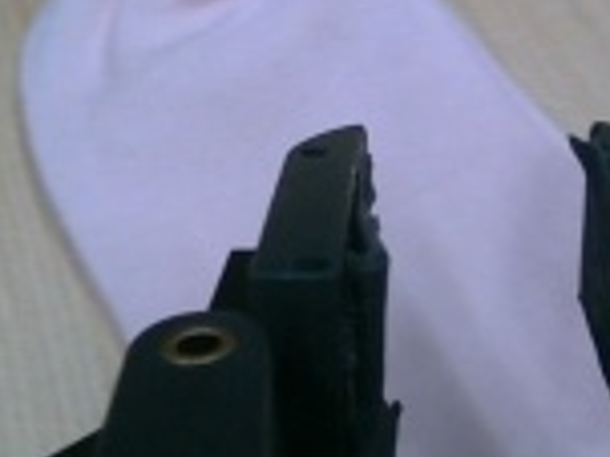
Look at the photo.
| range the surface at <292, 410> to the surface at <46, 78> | 0.125 metres |
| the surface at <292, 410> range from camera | 0.071 metres |
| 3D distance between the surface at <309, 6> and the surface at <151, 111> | 0.038 metres |
